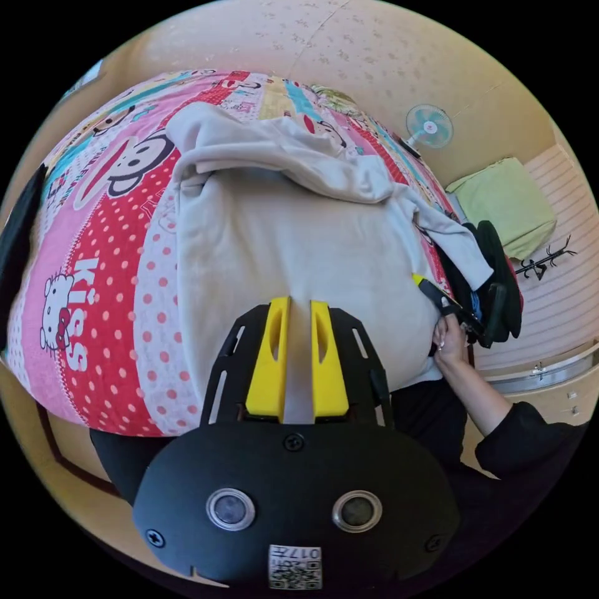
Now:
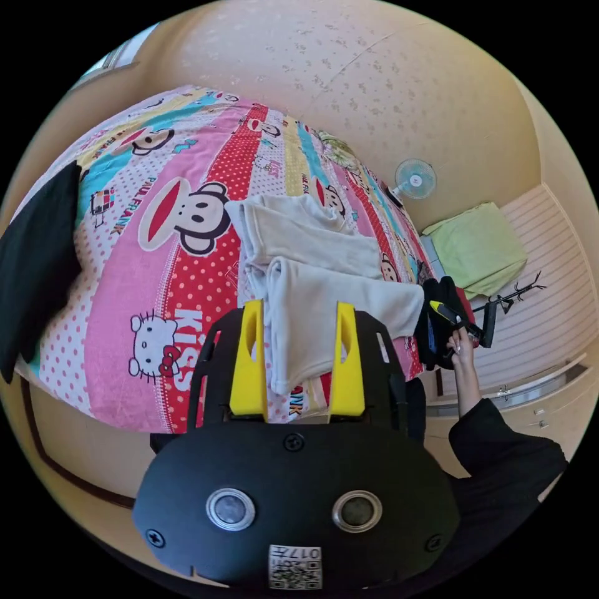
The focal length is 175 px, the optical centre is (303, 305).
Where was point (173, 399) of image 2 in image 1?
[69, 381]
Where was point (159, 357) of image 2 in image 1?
[56, 324]
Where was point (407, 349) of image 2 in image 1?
hidden
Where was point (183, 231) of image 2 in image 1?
[114, 179]
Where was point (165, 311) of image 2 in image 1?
[68, 266]
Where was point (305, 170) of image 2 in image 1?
[289, 108]
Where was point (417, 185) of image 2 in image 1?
[432, 132]
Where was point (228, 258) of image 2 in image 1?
[152, 188]
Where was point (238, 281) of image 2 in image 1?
[155, 210]
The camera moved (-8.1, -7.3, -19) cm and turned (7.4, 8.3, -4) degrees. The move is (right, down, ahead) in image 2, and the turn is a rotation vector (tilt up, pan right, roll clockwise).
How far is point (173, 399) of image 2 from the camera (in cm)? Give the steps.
Match in image 1: (69, 381)
Lens distortion: too large to triangulate
Depth ≈ 20.7 cm
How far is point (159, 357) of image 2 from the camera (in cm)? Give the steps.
Match in image 1: (56, 324)
Lens distortion: too large to triangulate
Depth ≈ 21.2 cm
